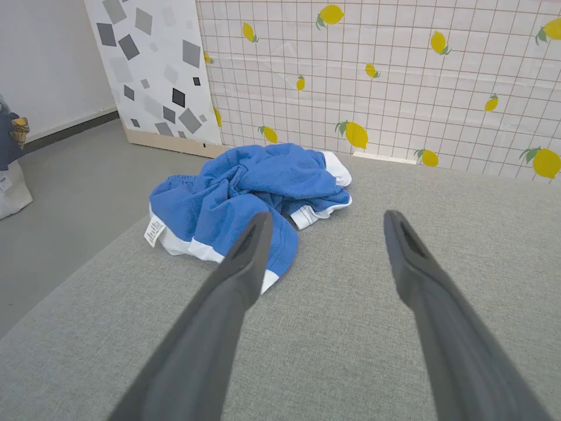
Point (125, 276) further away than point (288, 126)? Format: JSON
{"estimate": false}
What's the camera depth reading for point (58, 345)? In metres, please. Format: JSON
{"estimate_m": 0.251}
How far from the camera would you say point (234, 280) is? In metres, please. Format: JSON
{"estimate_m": 0.082}
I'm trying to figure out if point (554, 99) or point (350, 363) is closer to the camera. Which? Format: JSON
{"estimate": "point (350, 363)"}
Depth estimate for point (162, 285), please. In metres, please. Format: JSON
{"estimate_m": 0.282}
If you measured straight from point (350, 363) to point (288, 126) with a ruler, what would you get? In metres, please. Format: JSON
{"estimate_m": 0.930}
